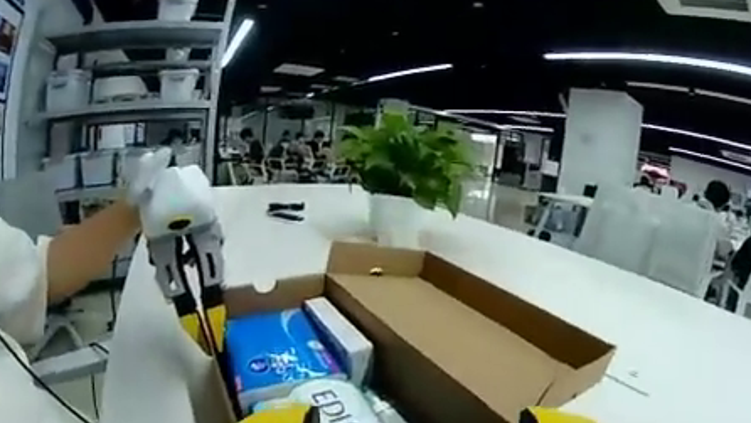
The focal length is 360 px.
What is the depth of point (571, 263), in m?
0.930
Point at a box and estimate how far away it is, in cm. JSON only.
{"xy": [514, 346], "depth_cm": 34.9}
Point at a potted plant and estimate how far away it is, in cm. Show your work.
Position in the image: (413, 169)
Endpoints: (369, 192), (466, 150)
Apparent size = sqrt((466 - 369)^2 + (192 - 150)^2) = 106 px
True size: about 26.1 cm
Distance from the camera = focal length * true size / apparent size = 360 * 26.1 / 106 = 88.6 cm
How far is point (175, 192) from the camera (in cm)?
26.4
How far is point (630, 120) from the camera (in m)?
4.509
